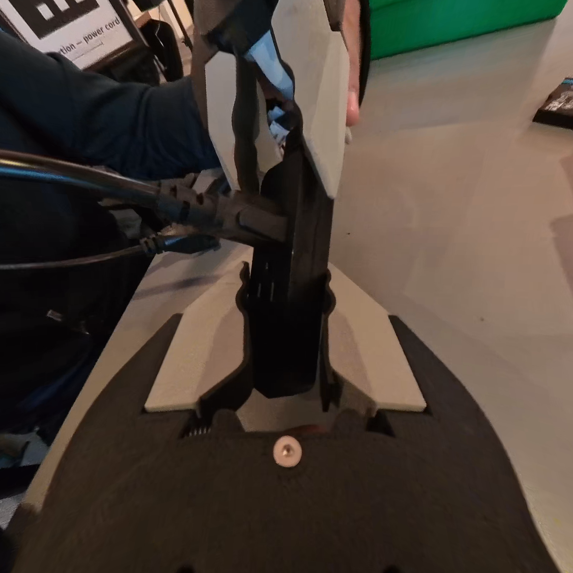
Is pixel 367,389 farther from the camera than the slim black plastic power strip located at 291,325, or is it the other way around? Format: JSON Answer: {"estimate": "slim black plastic power strip located at 291,325"}
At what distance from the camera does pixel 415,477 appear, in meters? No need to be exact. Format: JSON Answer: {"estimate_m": 0.05}
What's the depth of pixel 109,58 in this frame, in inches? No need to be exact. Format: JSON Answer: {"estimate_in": 23}
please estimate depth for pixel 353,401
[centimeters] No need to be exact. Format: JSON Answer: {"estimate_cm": 7}
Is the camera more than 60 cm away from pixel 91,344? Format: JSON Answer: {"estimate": false}
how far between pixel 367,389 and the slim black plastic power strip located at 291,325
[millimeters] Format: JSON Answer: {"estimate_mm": 50}
